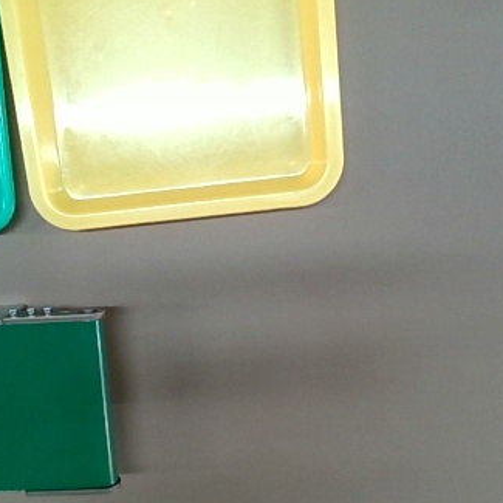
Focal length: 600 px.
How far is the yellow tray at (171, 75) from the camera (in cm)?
49.0
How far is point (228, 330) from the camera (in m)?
0.554
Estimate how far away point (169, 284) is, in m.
0.547
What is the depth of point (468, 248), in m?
0.532
